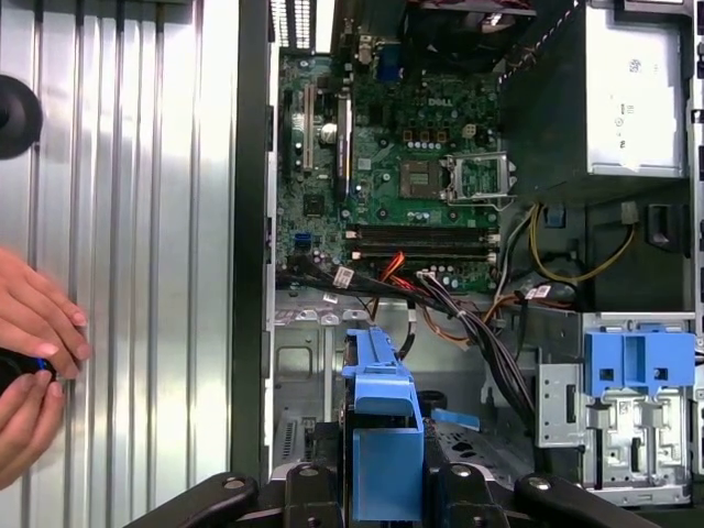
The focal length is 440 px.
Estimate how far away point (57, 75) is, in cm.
44.2
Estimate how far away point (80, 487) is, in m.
0.43
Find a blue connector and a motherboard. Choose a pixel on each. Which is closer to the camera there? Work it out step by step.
Blue connector: at (646, 360), depth ≈ 31.2 cm
Motherboard: at (392, 160), depth ≈ 45.6 cm
Depths: 31.2 < 45.6
Closer to the camera: blue connector
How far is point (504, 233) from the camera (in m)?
0.47
